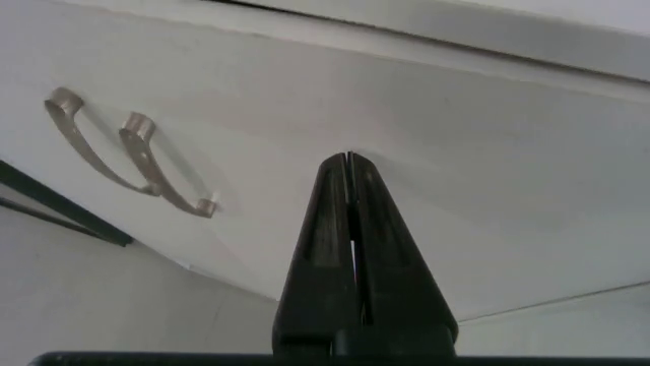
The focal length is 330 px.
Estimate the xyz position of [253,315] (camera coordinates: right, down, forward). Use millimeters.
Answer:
(-181, 346, 851)

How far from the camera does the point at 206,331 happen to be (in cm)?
85.1

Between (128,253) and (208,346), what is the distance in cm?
36.9

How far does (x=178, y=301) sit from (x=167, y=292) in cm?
4.5

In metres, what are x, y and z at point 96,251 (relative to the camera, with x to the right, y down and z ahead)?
(-0.665, 0.206, 0.965)

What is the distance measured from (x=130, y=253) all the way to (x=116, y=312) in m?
0.161

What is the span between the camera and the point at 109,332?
862 mm

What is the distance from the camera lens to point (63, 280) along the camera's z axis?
0.933 metres

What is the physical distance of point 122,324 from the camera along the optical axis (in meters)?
0.869

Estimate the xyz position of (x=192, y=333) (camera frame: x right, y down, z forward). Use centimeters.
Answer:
(-33.9, 39.4, 85.1)

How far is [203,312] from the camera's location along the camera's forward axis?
0.871 m

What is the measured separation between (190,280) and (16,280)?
51.4cm

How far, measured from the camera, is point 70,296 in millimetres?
911

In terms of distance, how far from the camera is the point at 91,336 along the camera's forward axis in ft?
2.821

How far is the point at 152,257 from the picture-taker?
0.946 m

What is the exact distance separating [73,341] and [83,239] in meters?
0.281

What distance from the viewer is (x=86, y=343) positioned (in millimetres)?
851
